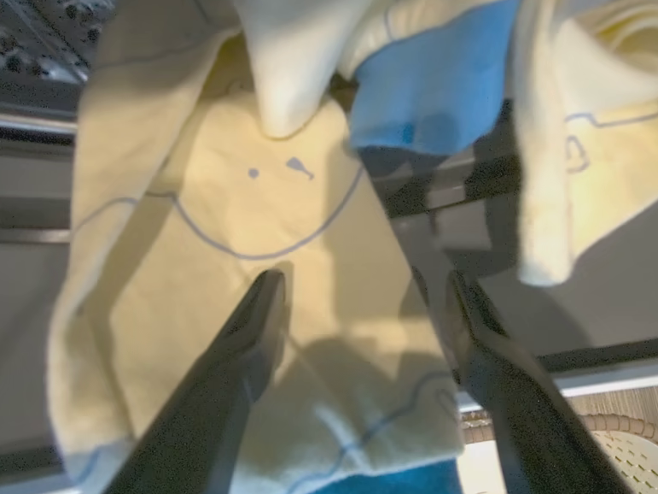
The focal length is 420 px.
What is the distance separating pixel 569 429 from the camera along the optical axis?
47mm

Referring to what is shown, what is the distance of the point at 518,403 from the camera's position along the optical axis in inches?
2.08

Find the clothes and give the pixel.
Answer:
(251,266)

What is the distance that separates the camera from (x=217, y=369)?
0.062 meters

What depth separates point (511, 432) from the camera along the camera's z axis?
52 mm

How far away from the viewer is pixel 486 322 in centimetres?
6.6

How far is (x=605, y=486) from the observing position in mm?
41
